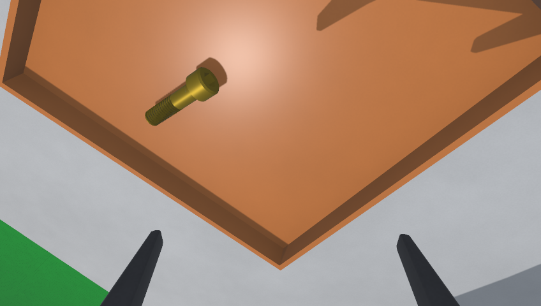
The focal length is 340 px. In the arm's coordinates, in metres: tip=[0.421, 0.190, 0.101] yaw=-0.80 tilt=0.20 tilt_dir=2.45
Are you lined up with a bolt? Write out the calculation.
Bolt: at (185, 95)
Where the gripper would land: (313, 98)
Gap right in the picture ≈ -0.065 m
Gap up in the picture ≈ -0.001 m
Picture right, in the arm's axes = (cos(yaw), sin(yaw)) = (cos(-0.80), sin(-0.80)) = (0.697, -0.717)
Picture up, in the arm's axes = (-sin(yaw), cos(yaw)) = (0.717, 0.697)
Move = gap right · picture right + gap up · picture up = -0.065 · (0.697, -0.717) + (-0.001) · (0.717, 0.697) = (-0.046, 0.046) m
Goal = tip + move = (0.421, 0.190) + (-0.046, 0.046) = (0.375, 0.236) m
Distance to move = √((-0.046)² + 0.046²) = 0.065 m
Lined up (within 0.02 m)? 0.065 ≥ 0.02, so no
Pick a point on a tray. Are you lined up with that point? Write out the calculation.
Tray: at (281, 100)
Where the gripper would land: (313, 98)
Gap right in the picture ≈ -0.016 m
Gap up in the picture ≈ -0.004 m
Picture right, in the arm's axes = (cos(yaw), sin(yaw)) = (cos(-0.80), sin(-0.80)) = (0.697, -0.717)
Picture up, in the arm's axes = (-sin(yaw), cos(yaw)) = (0.717, 0.697)
Move = gap right · picture right + gap up · picture up = -0.016 · (0.697, -0.717) + (-0.004) · (0.717, 0.697) = (-0.014, 0.009) m
Goal = tip + move = (0.421, 0.190) + (-0.014, 0.009) = (0.407, 0.199) m
Distance to move = √((-0.014)² + 0.009²) = 0.017 m
Lined up (within 0.02 m)? 0.017 < 0.02, so yes
